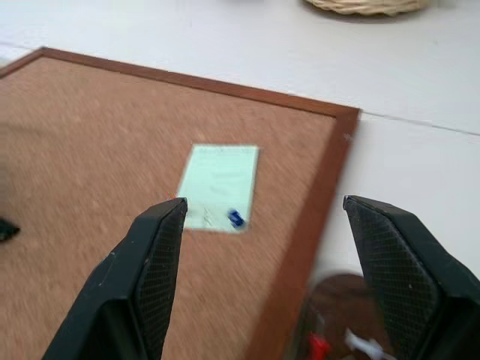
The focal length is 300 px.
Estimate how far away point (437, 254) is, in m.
0.066
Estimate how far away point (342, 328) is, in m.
0.137
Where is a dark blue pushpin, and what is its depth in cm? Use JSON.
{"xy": [237, 221], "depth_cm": 18.1}
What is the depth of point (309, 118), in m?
0.248
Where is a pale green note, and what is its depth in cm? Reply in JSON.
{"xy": [217, 183], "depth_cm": 20.5}
